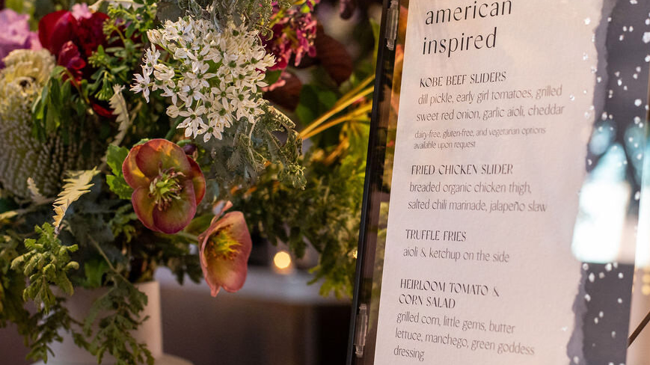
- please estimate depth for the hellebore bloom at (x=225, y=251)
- approximately 24 inches
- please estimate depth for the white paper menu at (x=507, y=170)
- approximately 21 inches
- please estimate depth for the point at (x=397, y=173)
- approximately 23 inches
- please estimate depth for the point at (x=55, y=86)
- approximately 25 inches
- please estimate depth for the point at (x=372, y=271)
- approximately 23 inches
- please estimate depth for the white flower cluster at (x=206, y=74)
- approximately 22 inches
